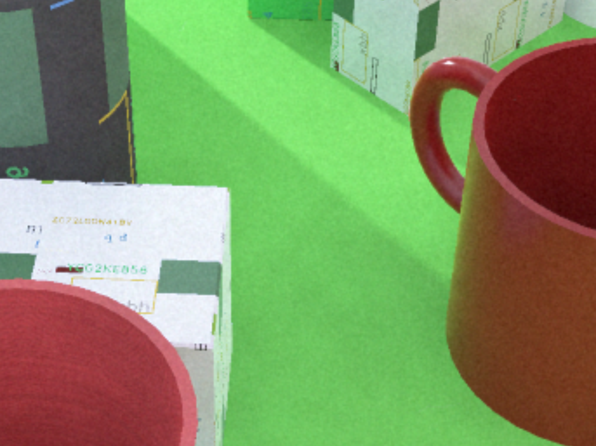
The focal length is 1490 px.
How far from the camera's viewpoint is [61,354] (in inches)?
13.43

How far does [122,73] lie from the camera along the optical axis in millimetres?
438

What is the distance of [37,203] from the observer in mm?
410

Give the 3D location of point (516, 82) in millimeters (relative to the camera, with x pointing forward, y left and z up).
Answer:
(442, -64, 41)

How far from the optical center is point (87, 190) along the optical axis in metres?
0.41

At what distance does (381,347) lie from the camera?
467 millimetres

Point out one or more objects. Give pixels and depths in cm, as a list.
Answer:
- jar (11, 9): 39.3 cm
- mug (584, 295): 40.0 cm

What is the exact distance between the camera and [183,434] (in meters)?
0.30

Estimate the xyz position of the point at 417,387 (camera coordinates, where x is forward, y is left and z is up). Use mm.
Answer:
(456, -36, -50)

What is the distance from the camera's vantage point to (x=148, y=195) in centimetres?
41.4

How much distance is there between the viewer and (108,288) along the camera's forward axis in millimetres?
387
